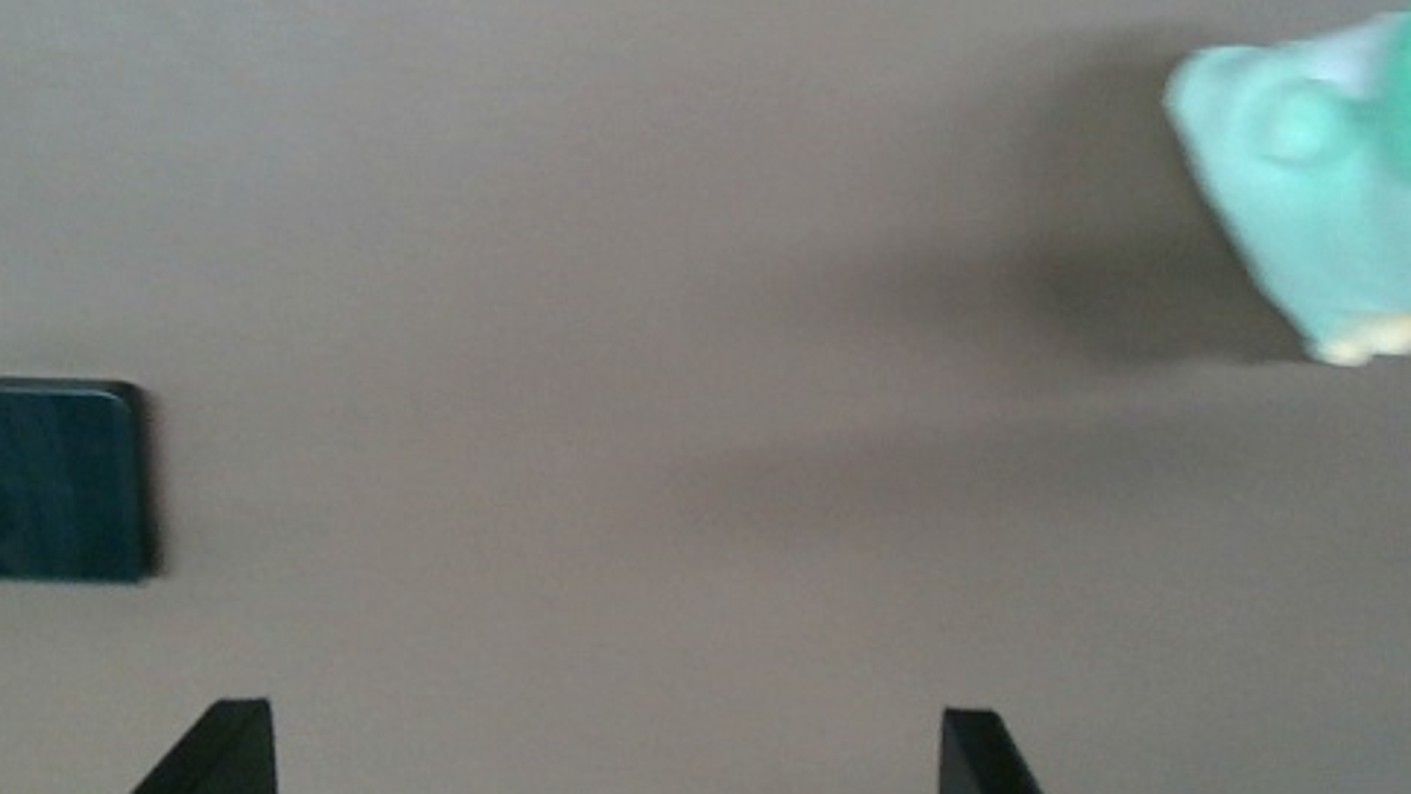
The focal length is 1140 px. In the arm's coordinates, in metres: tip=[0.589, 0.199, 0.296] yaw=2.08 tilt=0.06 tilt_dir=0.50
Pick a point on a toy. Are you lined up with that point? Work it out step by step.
Toy: pixel (1409, 174)
Going straight down, the gripper lands at: (658, 344)
Gap right in the picture ~ 0.213 m
Gap up in the picture ~ 0.071 m
Picture right, in the arm's axes = (cos(yaw), sin(yaw)) = (cos(2.08), sin(2.08)) = (-0.487, 0.873)
Picture up, in the arm's axes = (-sin(yaw), cos(yaw)) = (-0.873, -0.487)
Move = gap right * picture right + gap up * picture up = 0.213 * (-0.487, 0.873) + 0.071 * (-0.873, -0.487) = (-0.166, 0.151) m
Target = tip + move = (0.589, 0.199) + (-0.166, 0.151) = (0.423, 0.350) m
Length of the move = sqrt((-0.166)**2 + 0.151**2) = 0.224 m
Lined up (within 0.02 m)? 0.224 >= 0.02, so no
